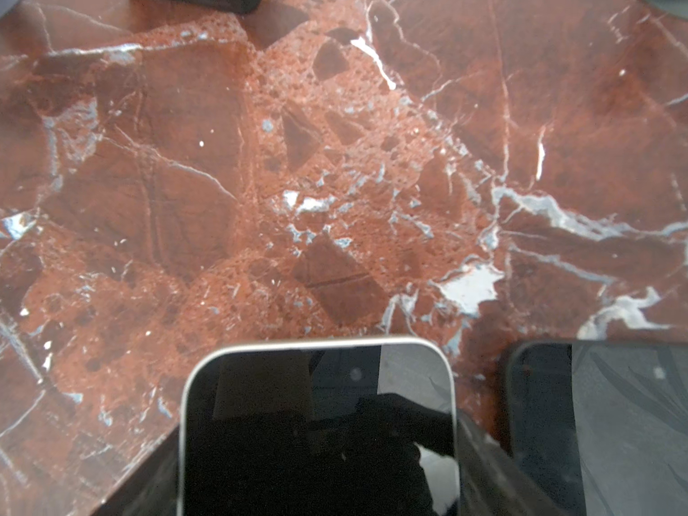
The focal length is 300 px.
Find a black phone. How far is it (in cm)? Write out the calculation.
Location: (318, 426)
Endpoints: (180, 426), (454, 426)
Apparent size = 454 - 180 = 274 px
Real size ≈ 7.1 cm
Distance from the camera = focal length · real size / apparent size = 300 · 7.1 / 274 = 7.8 cm
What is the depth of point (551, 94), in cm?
11.7
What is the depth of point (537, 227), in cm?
10.8
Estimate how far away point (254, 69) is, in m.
0.127
